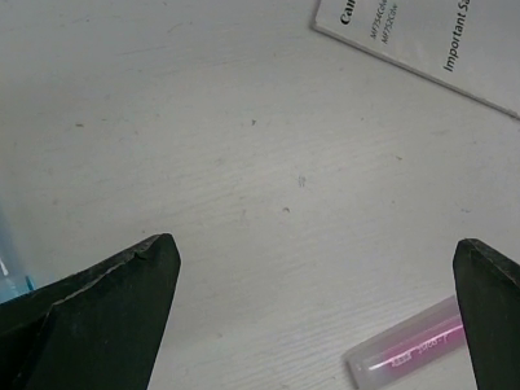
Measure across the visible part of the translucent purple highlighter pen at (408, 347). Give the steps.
Physical span ≈ 2.6 cm
Endpoints: (397, 325), (419, 367)
Span in pixels = √((419 − 397)² + (367 − 325)²) = 47 px
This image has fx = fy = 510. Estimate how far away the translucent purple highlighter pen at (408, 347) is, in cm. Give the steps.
Distance = focal length × physical span / span in pixels = 510 × 2.6 / 47 = 28.2 cm
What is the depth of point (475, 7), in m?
0.356
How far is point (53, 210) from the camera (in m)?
0.263
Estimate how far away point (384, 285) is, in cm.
30.9
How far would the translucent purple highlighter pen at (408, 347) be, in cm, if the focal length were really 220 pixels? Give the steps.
Distance = focal length × physical span / span in pixels = 220 × 2.6 / 47 = 12.2 cm
